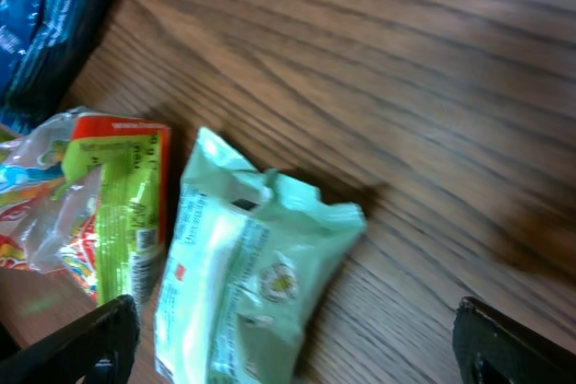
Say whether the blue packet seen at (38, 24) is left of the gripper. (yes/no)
yes
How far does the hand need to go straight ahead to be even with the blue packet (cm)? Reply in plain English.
The gripper's remaining advance to be level with the blue packet is 10.7 cm.
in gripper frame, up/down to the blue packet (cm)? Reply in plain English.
Seen from the wrist camera, the blue packet sits off the gripper axis vertically, at 7.1 cm up.
